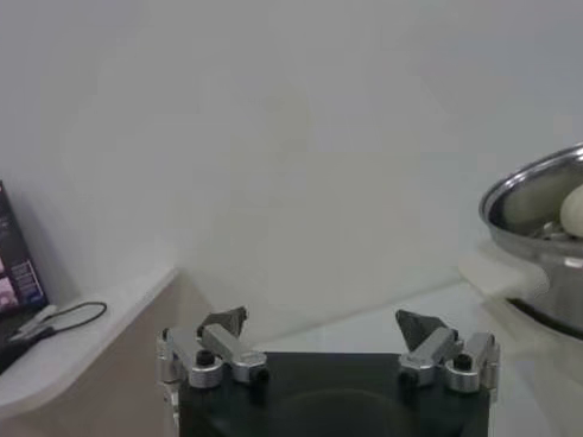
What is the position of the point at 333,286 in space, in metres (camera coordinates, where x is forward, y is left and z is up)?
(0.713, -0.077, -0.125)

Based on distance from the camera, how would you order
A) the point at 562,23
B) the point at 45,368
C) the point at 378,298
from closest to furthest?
the point at 45,368 → the point at 562,23 → the point at 378,298

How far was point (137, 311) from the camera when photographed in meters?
0.58

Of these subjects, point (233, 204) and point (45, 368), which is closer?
point (45, 368)

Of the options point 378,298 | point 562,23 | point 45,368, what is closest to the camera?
point 45,368

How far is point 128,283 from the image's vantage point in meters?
0.73

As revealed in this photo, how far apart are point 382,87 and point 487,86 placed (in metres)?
0.16

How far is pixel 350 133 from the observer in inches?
25.34

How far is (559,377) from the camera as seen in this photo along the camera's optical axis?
314mm

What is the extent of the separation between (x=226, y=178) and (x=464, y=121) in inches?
16.07

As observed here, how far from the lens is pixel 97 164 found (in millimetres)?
717

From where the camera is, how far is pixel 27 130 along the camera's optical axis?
716mm

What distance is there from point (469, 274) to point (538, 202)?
177 millimetres

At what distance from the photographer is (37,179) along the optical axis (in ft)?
2.42

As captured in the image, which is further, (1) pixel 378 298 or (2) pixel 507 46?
(1) pixel 378 298

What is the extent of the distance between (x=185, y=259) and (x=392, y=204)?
1.284 feet

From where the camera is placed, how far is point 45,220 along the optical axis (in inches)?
29.72

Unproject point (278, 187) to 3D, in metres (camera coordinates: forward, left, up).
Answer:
(0.683, 0.022, 0.054)

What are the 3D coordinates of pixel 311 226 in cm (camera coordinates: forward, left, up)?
(69.2, -3.7, -1.4)

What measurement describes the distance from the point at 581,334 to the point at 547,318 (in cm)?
2.5

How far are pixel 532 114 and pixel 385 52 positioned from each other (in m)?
0.25

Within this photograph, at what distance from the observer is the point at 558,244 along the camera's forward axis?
10.11 inches

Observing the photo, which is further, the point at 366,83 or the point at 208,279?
the point at 208,279
